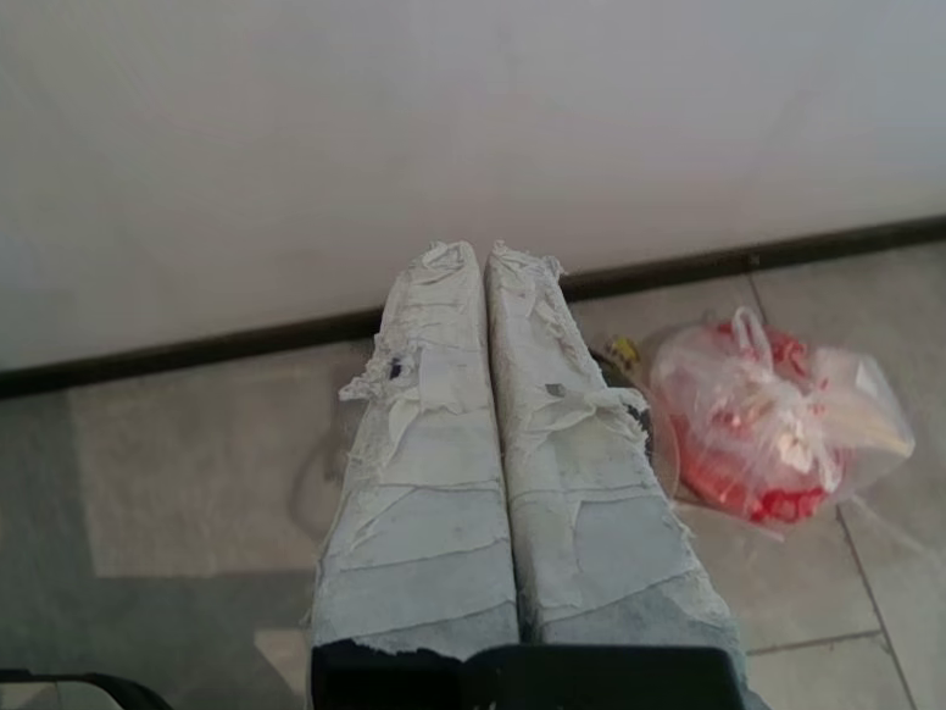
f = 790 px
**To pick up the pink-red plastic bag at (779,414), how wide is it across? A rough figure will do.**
about 19 centimeters

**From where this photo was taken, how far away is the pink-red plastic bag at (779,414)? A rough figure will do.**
about 67 centimeters

